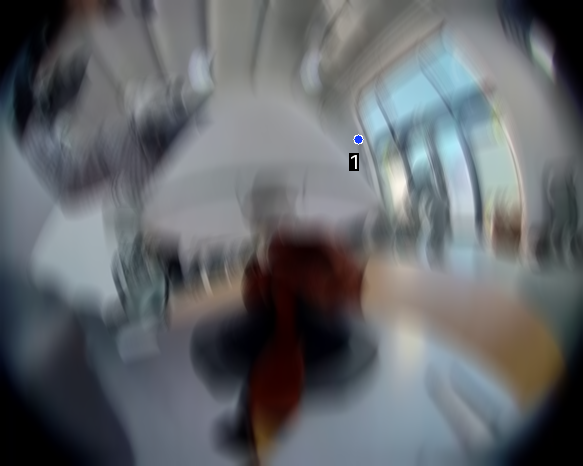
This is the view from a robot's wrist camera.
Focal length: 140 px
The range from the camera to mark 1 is 3.3 m.
